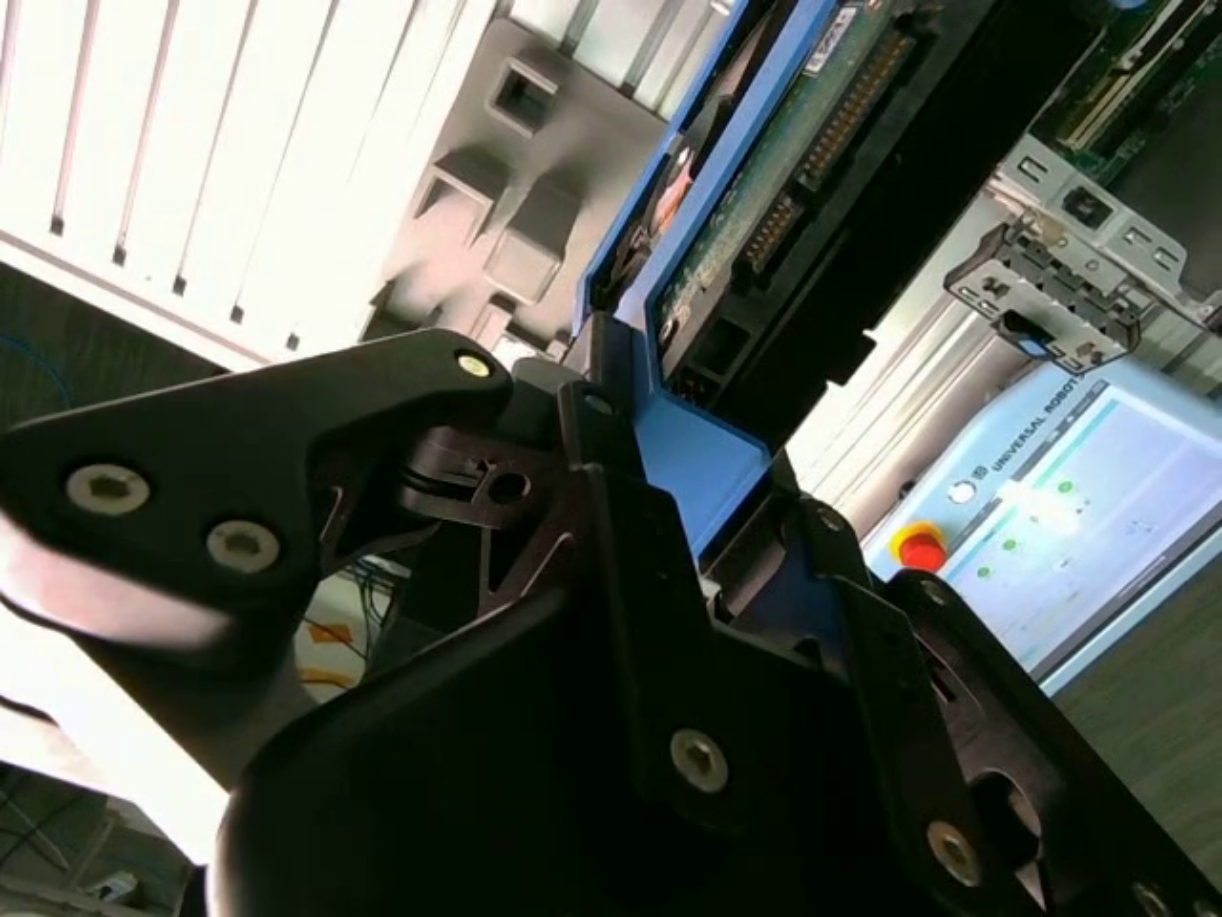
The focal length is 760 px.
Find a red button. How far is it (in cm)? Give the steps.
Pixel: (923, 553)
Edges: (898, 553), (946, 553)
Span in pixels = 946 − 898 = 48 px
Physical span ≈ 3.1 cm
Distance = focal length × physical span / span in pixels = 760 × 3.1 / 48 = 49.1 cm
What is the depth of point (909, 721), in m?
0.085
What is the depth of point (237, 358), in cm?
52.3
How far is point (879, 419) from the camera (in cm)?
52.6
